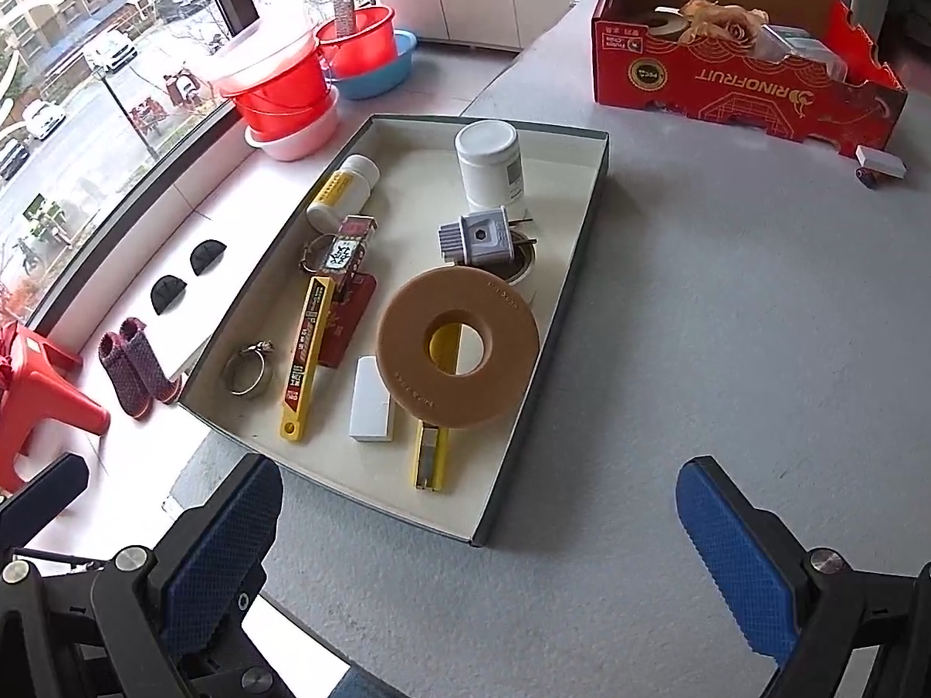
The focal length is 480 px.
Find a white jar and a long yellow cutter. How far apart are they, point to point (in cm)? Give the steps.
White jar: at (489, 162), depth: about 27.2 cm
Long yellow cutter: at (304, 357), depth: about 27.3 cm
Gap in the image plane: about 16.1 cm
Depth gap = 27.3 - 27.2 = 0.1 cm
Distance = sqrt(gap in the image plane^2 + depth gap^2) = sqrt(16.1^2 + 0.1^2) = 16.1 cm
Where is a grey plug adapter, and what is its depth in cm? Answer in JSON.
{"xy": [476, 235], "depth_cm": 26.6}
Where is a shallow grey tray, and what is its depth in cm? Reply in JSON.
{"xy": [400, 476], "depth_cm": 24.8}
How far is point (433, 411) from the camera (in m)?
0.230
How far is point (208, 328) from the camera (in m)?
0.800
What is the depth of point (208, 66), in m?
1.033
